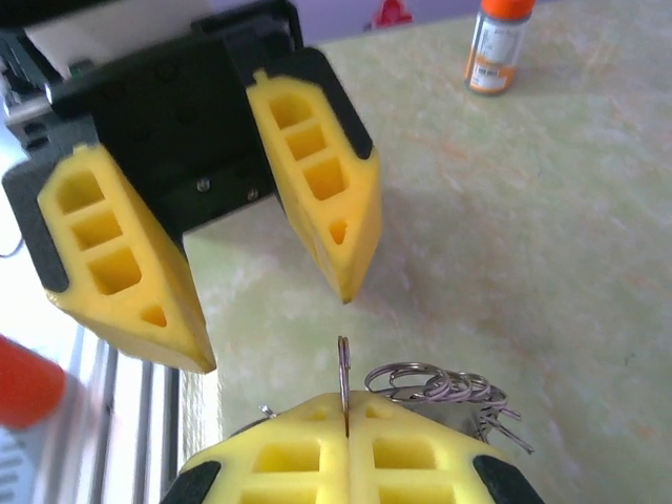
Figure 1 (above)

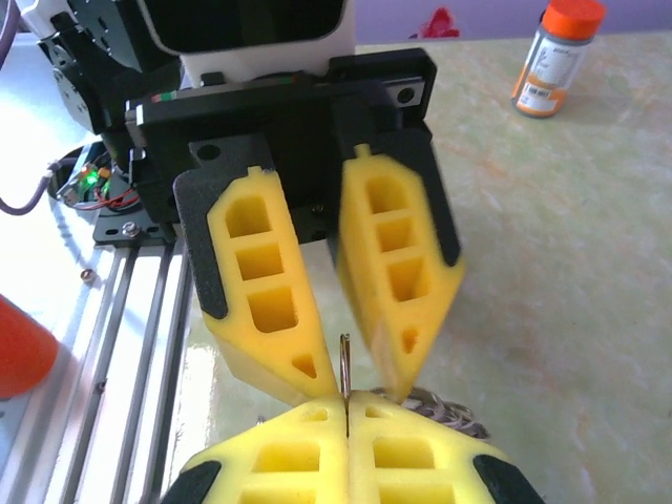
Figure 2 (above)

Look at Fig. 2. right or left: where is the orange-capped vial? right
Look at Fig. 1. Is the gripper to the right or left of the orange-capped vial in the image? left
